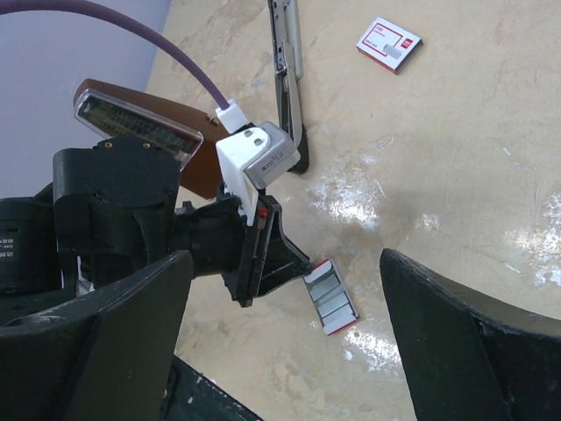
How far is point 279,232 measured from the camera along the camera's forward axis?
0.30 metres

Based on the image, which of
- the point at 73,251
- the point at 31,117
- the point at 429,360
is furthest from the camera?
the point at 31,117

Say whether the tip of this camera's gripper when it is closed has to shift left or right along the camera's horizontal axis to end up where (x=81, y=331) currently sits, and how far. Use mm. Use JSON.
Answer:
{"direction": "left", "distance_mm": 42}

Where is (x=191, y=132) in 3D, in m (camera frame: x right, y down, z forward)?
(-0.122, -0.107, 0.438)

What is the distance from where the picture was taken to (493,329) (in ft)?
0.21

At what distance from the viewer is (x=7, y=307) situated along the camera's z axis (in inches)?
7.97

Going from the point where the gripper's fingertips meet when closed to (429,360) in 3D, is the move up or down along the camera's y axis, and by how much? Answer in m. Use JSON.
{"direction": "down", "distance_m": 0.022}

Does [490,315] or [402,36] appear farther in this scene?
[402,36]

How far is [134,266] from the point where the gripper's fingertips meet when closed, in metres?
0.15

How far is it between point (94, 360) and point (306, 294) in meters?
0.32

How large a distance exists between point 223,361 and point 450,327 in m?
0.41

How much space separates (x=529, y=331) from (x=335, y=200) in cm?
33.1

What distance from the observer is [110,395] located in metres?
0.08

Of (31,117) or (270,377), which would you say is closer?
(270,377)

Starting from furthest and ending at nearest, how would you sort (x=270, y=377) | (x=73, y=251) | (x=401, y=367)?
(x=270, y=377) → (x=401, y=367) → (x=73, y=251)

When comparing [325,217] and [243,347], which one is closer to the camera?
[325,217]

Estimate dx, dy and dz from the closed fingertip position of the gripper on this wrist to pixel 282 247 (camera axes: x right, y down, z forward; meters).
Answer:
(-0.003, 0.011, 0.165)

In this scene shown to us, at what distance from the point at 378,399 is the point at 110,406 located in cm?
29.2

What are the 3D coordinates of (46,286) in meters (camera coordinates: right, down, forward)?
(-0.153, 0.045, 0.217)

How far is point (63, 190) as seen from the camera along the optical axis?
0.20 m

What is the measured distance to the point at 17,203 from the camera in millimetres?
229

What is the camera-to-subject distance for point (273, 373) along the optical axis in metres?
0.39

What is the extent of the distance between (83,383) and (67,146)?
724 mm

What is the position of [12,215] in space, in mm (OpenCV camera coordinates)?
(-180, 0, 223)

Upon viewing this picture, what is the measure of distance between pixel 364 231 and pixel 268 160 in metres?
0.15

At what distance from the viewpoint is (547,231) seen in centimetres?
26.4

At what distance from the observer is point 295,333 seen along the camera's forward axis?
1.257 ft
